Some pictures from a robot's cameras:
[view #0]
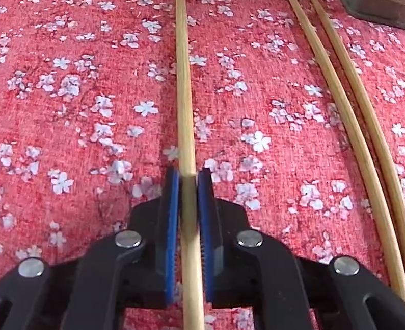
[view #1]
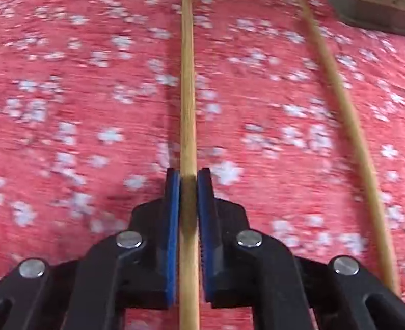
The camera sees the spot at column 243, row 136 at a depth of 0.150 m.
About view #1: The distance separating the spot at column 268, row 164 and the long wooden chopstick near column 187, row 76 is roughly 0.062 m.
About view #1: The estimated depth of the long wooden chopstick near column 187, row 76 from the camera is 0.159 m.
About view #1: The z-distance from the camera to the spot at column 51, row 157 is 0.134 m.
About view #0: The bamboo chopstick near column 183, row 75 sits 0.159 m from the camera.
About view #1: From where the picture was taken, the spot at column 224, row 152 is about 0.144 m away.
